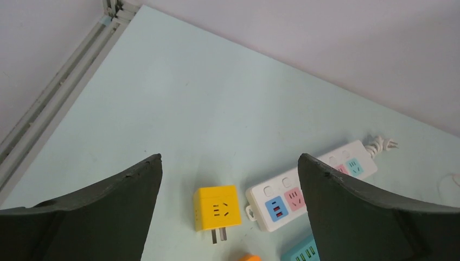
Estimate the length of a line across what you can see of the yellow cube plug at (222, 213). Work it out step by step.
True size: about 6.8 cm
Edge pixels: (194, 216), (239, 212)
Apparent size = sqrt((239 - 194)^2 + (216 - 212)^2) = 45 px
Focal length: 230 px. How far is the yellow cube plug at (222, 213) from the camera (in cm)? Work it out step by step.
Distance from the camera = focal length * true size / apparent size = 230 * 6.8 / 45 = 34.8 cm
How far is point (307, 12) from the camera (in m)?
0.484
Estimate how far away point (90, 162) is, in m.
0.364
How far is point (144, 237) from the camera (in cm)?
11.9
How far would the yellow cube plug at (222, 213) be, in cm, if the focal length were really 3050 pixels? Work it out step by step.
Distance from the camera = focal length * true size / apparent size = 3050 * 6.8 / 45 = 460.9 cm
